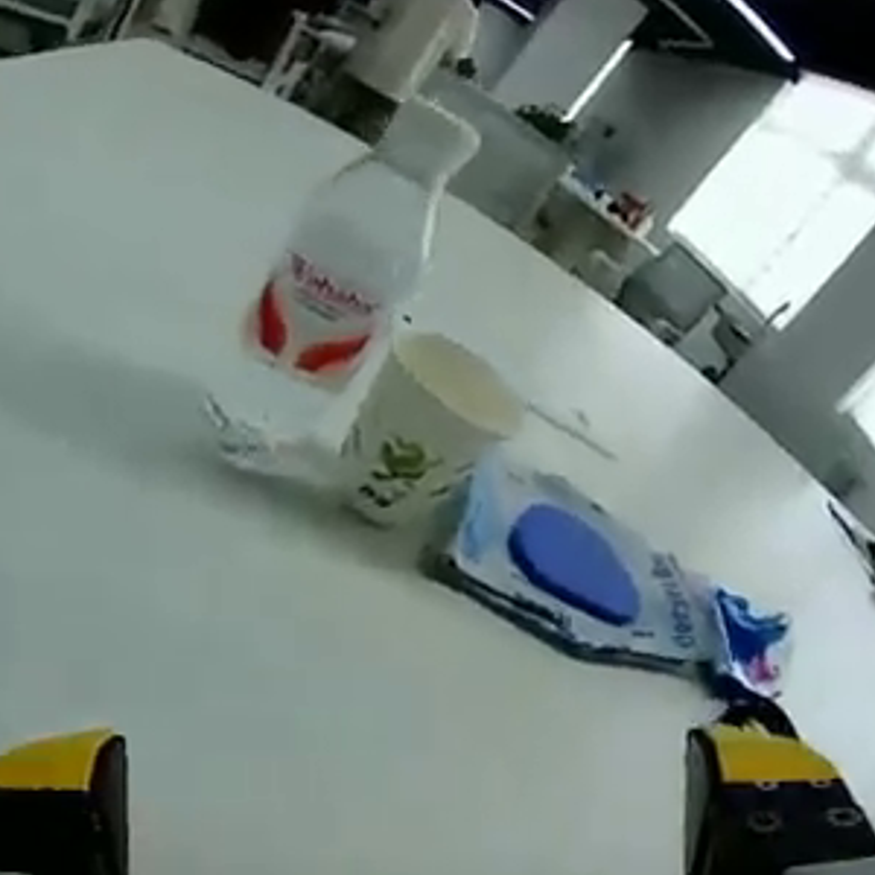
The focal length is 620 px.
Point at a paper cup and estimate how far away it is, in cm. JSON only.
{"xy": [436, 409], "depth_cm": 25.9}
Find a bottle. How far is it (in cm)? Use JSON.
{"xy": [351, 263], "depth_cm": 21.7}
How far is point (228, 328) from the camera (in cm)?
35.3
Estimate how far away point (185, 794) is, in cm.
16.8
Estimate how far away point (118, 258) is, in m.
0.337
